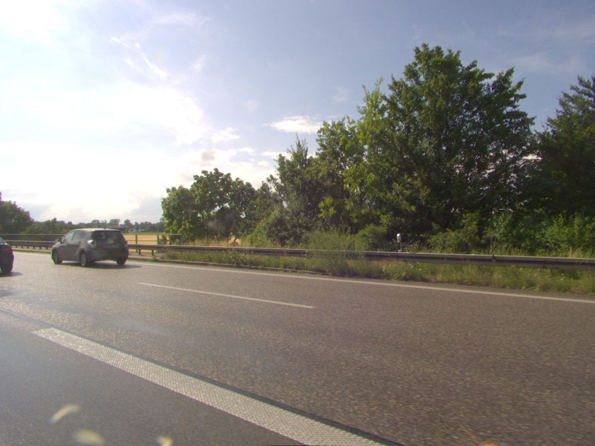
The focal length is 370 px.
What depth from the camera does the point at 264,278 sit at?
11.4 metres

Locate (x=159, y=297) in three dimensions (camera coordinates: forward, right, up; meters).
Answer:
(8.10, -3.07, -1.60)

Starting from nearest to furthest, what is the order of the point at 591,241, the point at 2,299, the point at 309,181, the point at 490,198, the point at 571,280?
the point at 2,299, the point at 571,280, the point at 591,241, the point at 490,198, the point at 309,181

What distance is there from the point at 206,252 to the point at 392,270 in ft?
30.0

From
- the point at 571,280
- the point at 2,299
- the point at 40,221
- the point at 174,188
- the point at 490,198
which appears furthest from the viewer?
the point at 40,221

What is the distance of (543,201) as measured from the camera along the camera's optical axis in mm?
14873

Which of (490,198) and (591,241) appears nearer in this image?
(591,241)

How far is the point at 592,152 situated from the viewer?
13.4 m

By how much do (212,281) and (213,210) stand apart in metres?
18.9

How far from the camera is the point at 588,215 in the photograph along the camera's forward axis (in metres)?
12.6

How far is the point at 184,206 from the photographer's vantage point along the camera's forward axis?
30.4m

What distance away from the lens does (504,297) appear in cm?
813

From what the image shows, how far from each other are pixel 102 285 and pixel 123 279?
1329 mm

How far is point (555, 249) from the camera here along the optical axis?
468 inches

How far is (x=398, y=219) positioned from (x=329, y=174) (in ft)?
15.8

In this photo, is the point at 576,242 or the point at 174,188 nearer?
the point at 576,242

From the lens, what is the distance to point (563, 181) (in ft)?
47.1

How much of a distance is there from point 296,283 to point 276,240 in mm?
10027

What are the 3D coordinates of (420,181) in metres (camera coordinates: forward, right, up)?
(14.82, 4.98, 1.61)

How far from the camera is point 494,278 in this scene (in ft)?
33.4

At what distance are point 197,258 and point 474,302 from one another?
13.1 metres

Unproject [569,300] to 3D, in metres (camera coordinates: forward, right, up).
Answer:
(7.75, 5.79, -1.59)

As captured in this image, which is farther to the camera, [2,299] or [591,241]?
[591,241]
